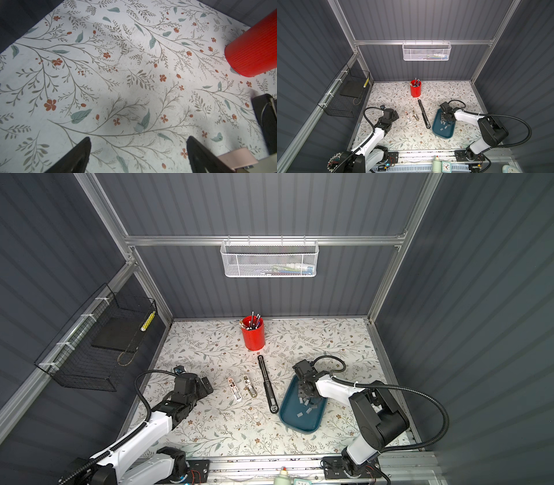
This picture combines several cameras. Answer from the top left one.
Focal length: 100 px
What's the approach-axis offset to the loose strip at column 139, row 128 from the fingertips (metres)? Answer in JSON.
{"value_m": 0.061}
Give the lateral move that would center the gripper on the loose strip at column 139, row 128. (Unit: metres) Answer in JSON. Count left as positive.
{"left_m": -0.003}
